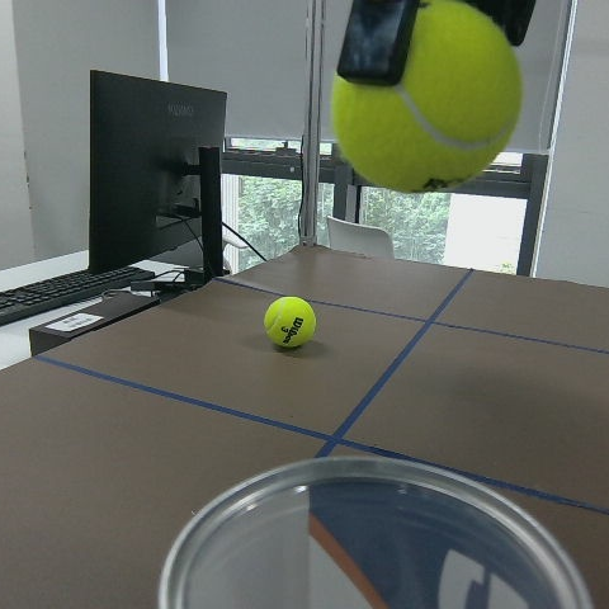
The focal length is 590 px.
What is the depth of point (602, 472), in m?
0.54
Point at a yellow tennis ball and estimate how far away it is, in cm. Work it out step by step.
Position in the image: (421, 133)
Edges: (356, 169), (506, 39)
Apparent span = √((506 - 356)² + (169 - 39)²) = 198 px
Actual span ≈ 6.9 cm
Distance = focal length × actual span / apparent span = 590 × 6.9 / 198 = 20.6 cm
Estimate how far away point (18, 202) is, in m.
2.12
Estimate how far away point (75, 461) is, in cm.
51.2
